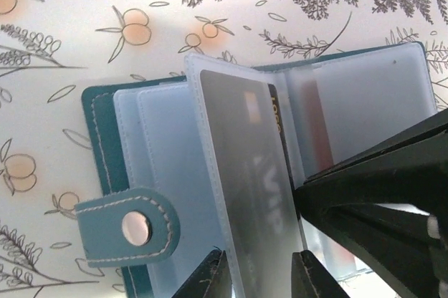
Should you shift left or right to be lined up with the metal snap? Left
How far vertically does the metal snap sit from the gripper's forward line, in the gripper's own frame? Up: 0.7 inches
